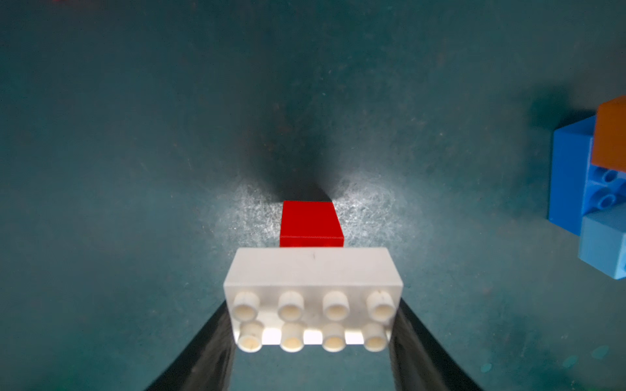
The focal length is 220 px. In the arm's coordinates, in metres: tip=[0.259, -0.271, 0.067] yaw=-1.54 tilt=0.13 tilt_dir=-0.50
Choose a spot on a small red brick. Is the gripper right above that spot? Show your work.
Small red brick: pixel (310, 223)
Going straight down, the gripper lands at: (310, 314)
Offset right in the image ≈ 0.002 m
Offset up in the image ≈ 0.025 m
Image right, in the arm's axes = (cos(yaw), sin(yaw)) = (cos(-1.54), sin(-1.54)) = (0.031, -1.000)
Image up, in the arm's axes = (-sin(yaw), cos(yaw)) = (1.000, 0.031)
Move = offset right * image right + offset up * image up = 0.002 * (0.031, -1.000) + 0.025 * (1.000, 0.031) = (0.025, -0.001) m
New position = tip + move = (0.259, -0.271) + (0.025, -0.001) = (0.284, -0.272) m
Length of the move = sqrt(0.025^2 + (-0.001)^2) = 0.025 m
Lined up (within 0.02 m)? 0.025 >= 0.02, so no
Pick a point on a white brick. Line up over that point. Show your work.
White brick: pixel (313, 270)
Going straight down, the gripper lands at: (310, 314)
Offset right in the image ≈ 0.001 m
Offset up in the image ≈ 0.027 m
Image right, in the arm's axes = (cos(yaw), sin(yaw)) = (cos(-1.54), sin(-1.54)) = (0.031, -1.000)
Image up, in the arm's axes = (-sin(yaw), cos(yaw)) = (1.000, 0.031)
Move = offset right * image right + offset up * image up = 0.001 * (0.031, -1.000) + 0.027 * (1.000, 0.031) = (0.027, 0.000) m
New position = tip + move = (0.259, -0.271) + (0.027, 0.000) = (0.286, -0.271) m
Length of the move = sqrt(0.027^2 + 0.000^2) = 0.027 m
Already lined up (within 0.02 m)? 0.027 >= 0.02, so no
